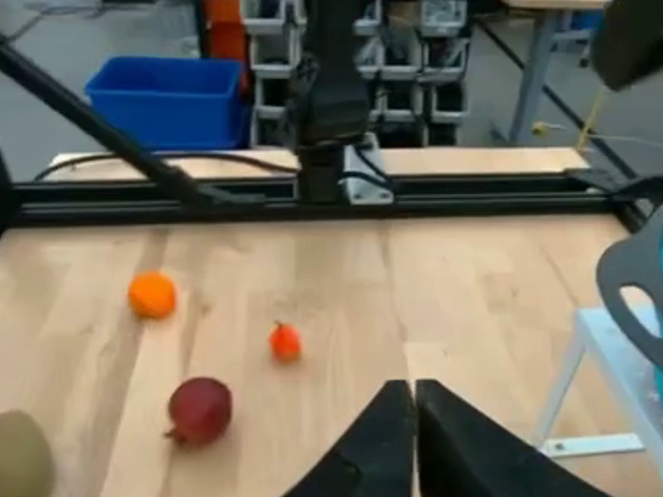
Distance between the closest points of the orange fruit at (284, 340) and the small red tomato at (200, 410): 72 mm
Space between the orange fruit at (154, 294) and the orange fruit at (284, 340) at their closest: 106 mm
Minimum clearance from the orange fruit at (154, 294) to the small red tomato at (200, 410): 126 mm
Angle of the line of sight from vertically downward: 55°
